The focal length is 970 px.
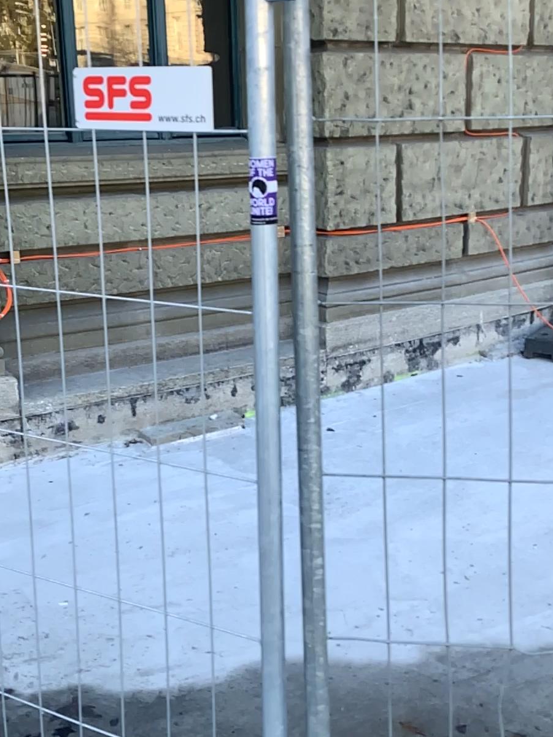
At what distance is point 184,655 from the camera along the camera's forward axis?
117 inches

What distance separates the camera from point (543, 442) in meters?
4.57

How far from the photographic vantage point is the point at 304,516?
1650mm

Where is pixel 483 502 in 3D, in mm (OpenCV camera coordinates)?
(853, 550, 4037)

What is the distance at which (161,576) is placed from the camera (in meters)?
2.40

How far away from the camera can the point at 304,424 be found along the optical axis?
1561 mm

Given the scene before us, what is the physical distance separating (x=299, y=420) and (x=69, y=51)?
2062 millimetres

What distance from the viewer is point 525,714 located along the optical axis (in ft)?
8.96

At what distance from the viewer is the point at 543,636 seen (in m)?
3.14

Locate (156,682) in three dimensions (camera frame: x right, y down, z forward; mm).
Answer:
(-340, 891, 2867)

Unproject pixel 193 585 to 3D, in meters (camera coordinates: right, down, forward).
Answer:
(-0.28, 0.73, 3.36)

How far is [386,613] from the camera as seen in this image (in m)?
3.32

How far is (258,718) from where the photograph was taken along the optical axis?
8.96 ft
